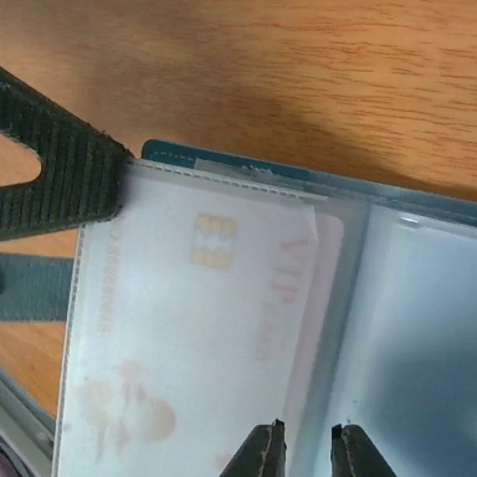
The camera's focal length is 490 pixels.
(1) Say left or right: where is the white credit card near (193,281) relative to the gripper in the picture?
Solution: left
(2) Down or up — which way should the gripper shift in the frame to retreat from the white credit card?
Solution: down
